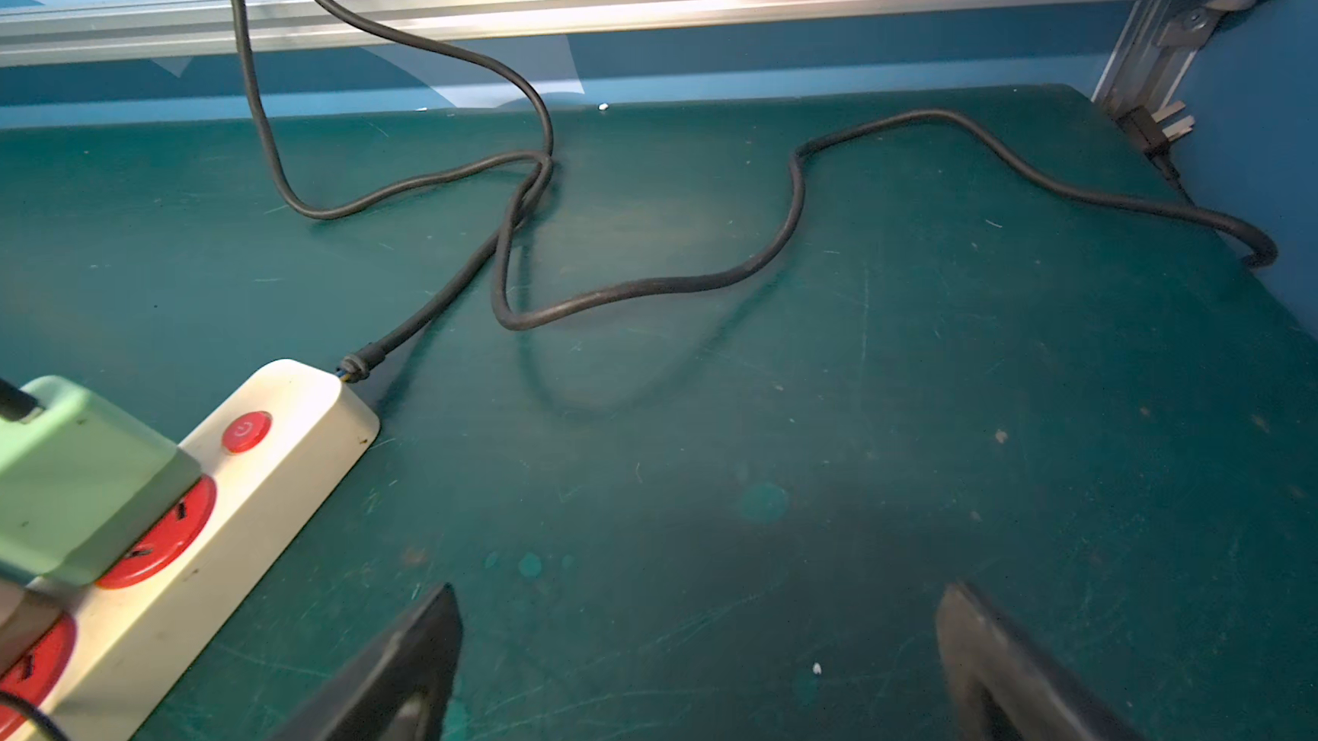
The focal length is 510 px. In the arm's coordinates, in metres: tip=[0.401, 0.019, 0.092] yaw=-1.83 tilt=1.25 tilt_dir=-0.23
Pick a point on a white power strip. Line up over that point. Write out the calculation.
White power strip: pixel (146, 627)
Where the gripper would land: (721, 723)
Offset right in the picture ≈ -0.172 m
Offset up in the picture ≈ 0.017 m
Picture right, in the arm's axes = (cos(yaw), sin(yaw)) = (cos(-1.83), sin(-1.83)) = (-0.256, -0.967)
Picture up, in the arm's axes = (-sin(yaw), cos(yaw)) = (0.967, -0.256)
Move = offset right × picture right + offset up × picture up = -0.172 × (-0.256, -0.967) + 0.017 × (0.967, -0.256) = (0.060, 0.162) m
Goal = tip + move = (0.401, 0.019) + (0.060, 0.162) = (0.461, 0.181) m
Distance to move = √(0.060² + 0.162²) = 0.173 m
Lined up before moving (within 0.02 m)? 0.173 ≥ 0.02, so no
